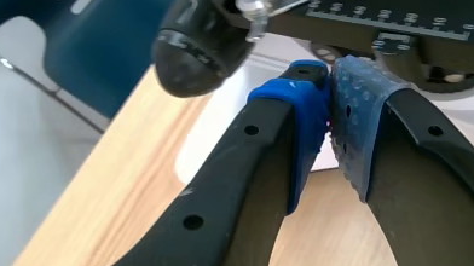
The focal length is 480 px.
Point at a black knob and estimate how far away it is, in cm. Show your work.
Position in the image: (200, 48)
Edges: (168, 11), (222, 82)
Size in the image = √((222 - 168)² + (82 - 11)²) = 89 px
Physical size ≈ 5.0 cm
Depth = focal length · physical size / size in the image = 480 · 5.0 / 89 = 27.0 cm
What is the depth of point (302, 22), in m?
0.183
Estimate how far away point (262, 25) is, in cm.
18.6
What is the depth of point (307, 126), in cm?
11.7
